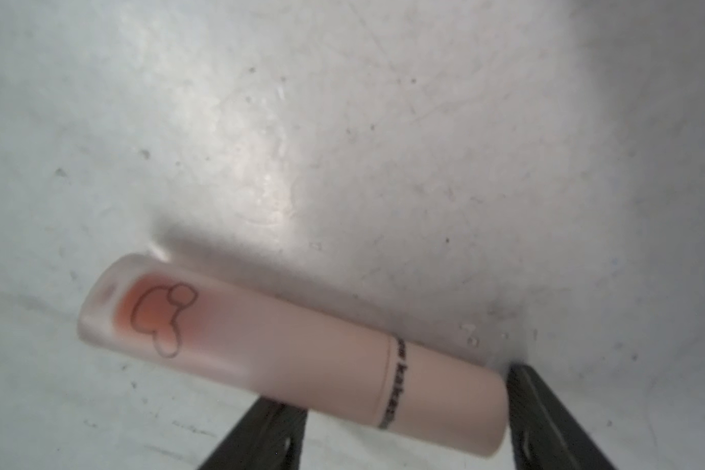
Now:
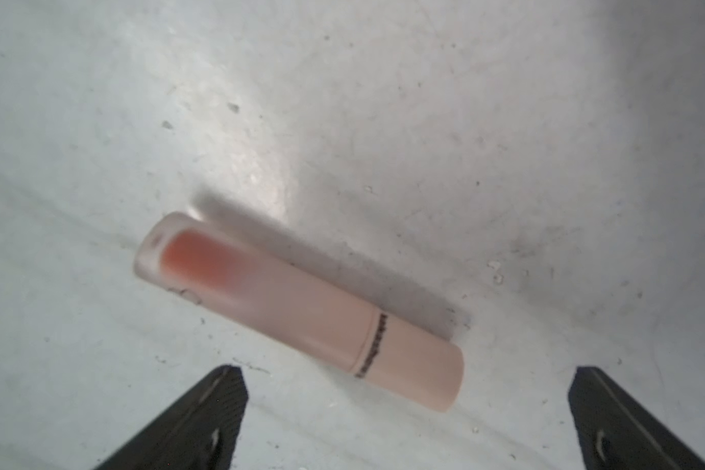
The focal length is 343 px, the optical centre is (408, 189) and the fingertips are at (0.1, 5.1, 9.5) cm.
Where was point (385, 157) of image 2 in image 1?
[334, 211]
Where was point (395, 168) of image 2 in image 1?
[347, 224]
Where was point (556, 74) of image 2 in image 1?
[542, 116]
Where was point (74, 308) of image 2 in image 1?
out of view
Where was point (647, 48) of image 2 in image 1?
[653, 85]
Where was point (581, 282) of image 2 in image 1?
[568, 344]
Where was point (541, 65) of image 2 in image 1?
[524, 105]
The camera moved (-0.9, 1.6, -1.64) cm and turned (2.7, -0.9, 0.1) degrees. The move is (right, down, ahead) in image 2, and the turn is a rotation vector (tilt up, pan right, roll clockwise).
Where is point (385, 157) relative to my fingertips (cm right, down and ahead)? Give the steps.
Same point in image 1: (334, 211)
Lens distortion: small
Corrected for the turn = (334, 211) rotated by (-2.7, 0.9, -0.1) degrees = (339, 227)
Disparity in y = 227 - 157 = 70 px
Pixels from centre = 227 - 189 = 38 px
Depth = (focal length * move down - pixels from centre * move ahead) / disparity = (343 * 1.6 - 38 * (-1.64)) / 70 = (548.8 - (-62.32)) / 70 = 611.12 / 70 = 8.7 cm
Right of the camera = (x - centre x) * depth / focal length = (385 - 408) * 8.7 / 343 = -0.6 cm
Down from the camera = (y - centre y) * depth / focal length = (157 - 189) * 8.7 / 343 = -0.8 cm
From the fingertips = (right, down, depth) - fingertips = (-0.6, -0.8, 8.7) - (0.1, 5.1, 9.5) = (-0.7, -5.9, -0.8) cm
Between the fingers? no
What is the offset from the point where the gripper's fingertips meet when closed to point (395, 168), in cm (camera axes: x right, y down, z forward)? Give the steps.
Same point in image 1: (347, 224)
Lens distortion: small
Corrected for the turn = (347, 224) rotated by (-2.7, 0.9, -0.1) degrees = (352, 240)
Disparity in y = 240 - 168 = 72 px
Pixels from centre = 240 - 189 = 51 px
Depth = (focal length * move down - pixels from centre * move ahead) / disparity = (343 * 1.6 - 51 * (-1.64)) / 72 = (548.8 - (-83.64)) / 72 = 632.44 / 72 = 8.8 cm
Right of the camera = (x - centre x) * depth / focal length = (395 - 408) * 8.8 / 343 = -0.3 cm
Down from the camera = (y - centre y) * depth / focal length = (168 - 189) * 8.8 / 343 = -0.5 cm
From the fingertips = (right, down, depth) - fingertips = (-0.3, -0.5, 8.8) - (0.1, 5.1, 9.5) = (-0.4, -5.6, -0.7) cm
Between the fingers? no
